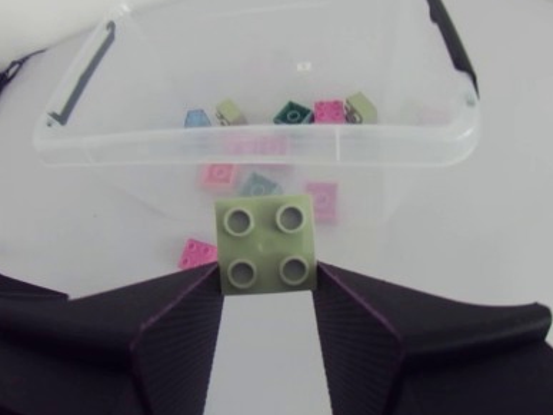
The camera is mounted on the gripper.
What is the depth value of the light green brick near (267, 246)?
A: 10 centimetres
B: 2 centimetres
C: 5 centimetres
=> A: 10 centimetres
From the camera's point of view, is the container near (256, 143) or the surface at (313, 359) farther away?
A: the container near (256, 143)
B: the surface at (313, 359)
=> B: the surface at (313, 359)
What distance separates the surface at (493, 12) from the camera?
A: 62 centimetres
B: 39 centimetres
=> B: 39 centimetres
which one closer to camera, the surface at (496, 249) or the surface at (42, 63)?
A: the surface at (42, 63)
B: the surface at (496, 249)
=> B: the surface at (496, 249)
